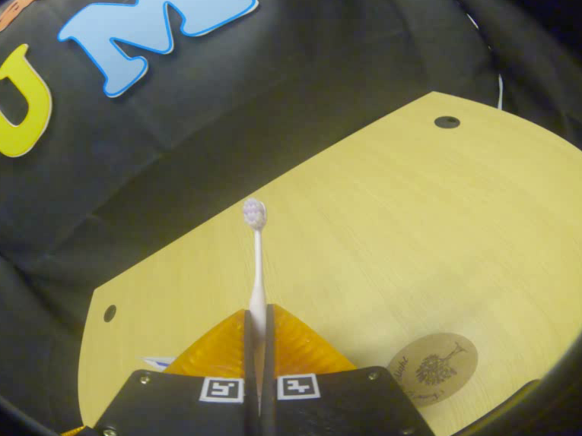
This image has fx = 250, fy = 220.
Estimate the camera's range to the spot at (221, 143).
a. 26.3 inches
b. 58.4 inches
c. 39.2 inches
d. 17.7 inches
d
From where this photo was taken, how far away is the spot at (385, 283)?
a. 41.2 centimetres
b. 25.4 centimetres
b
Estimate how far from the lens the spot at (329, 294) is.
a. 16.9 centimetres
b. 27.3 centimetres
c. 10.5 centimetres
b
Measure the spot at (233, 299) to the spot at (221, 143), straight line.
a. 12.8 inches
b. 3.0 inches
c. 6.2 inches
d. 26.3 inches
a
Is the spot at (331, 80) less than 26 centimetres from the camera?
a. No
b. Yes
a
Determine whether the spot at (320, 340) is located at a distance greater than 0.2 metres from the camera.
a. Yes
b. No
b
